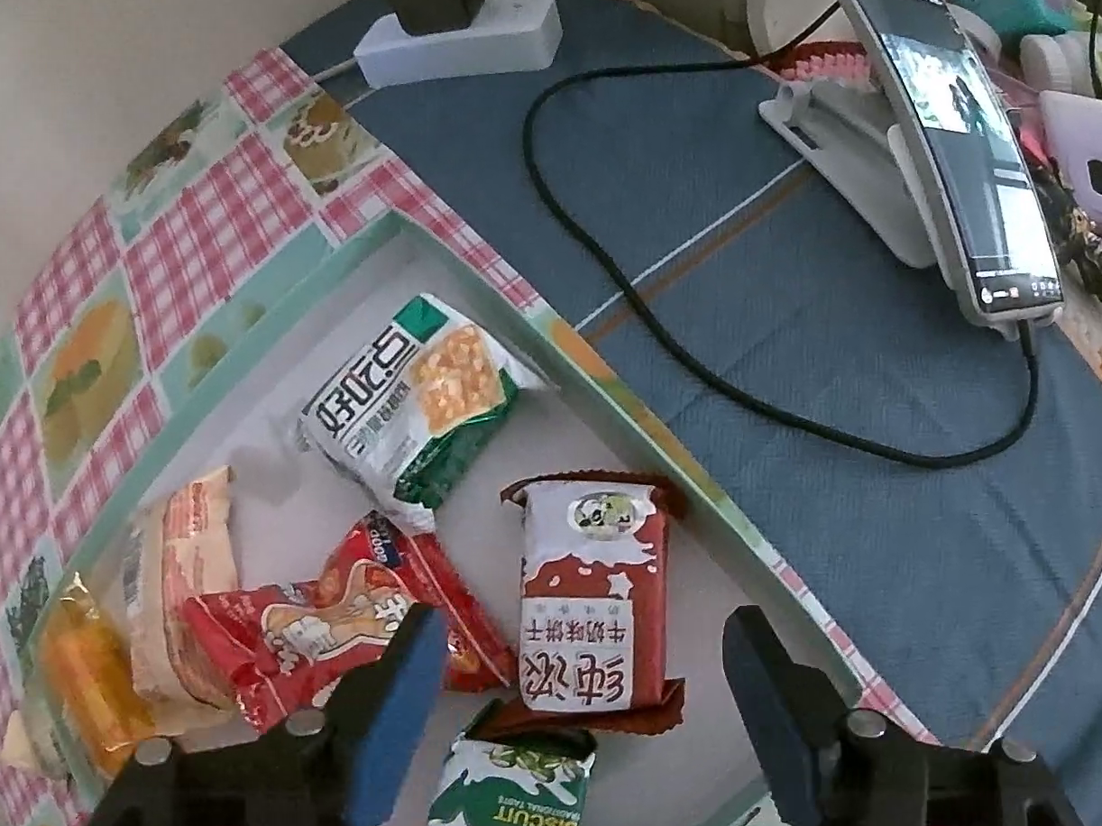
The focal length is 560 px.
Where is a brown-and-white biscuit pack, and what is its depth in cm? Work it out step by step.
Position in the image: (592, 599)
Opposite edges: (584, 727), (590, 470)
Size in the image = √((590 - 584)² + (727 - 470)²) = 257 px
Real size ≈ 7.3 cm
Depth = focal length × real size / size in the image = 560 × 7.3 / 257 = 15.9 cm
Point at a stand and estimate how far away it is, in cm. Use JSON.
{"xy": [862, 165], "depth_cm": 19.9}
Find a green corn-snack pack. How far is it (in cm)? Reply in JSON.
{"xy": [417, 399], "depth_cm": 16.6}
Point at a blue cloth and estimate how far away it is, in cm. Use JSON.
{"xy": [840, 463], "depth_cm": 17.5}
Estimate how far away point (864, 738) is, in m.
0.065
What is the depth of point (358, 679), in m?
0.084
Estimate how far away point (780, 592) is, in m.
0.143
